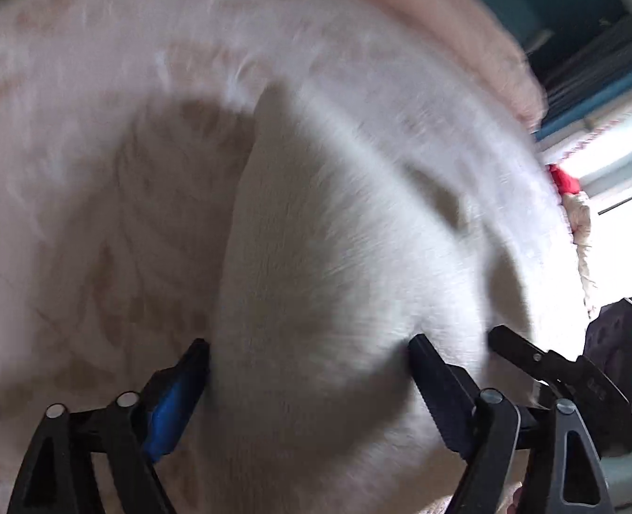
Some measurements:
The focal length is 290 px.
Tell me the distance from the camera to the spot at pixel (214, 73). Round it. 19 centimetres
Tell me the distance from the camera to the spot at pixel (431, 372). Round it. 10 centimetres
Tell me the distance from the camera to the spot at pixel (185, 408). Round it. 9 centimetres
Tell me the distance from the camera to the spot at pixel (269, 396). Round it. 10 centimetres
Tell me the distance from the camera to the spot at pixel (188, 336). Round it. 13 centimetres
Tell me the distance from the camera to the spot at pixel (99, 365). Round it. 10 centimetres
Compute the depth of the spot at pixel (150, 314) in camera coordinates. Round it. 12 centimetres
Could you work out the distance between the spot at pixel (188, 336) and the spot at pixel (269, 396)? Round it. 6 centimetres
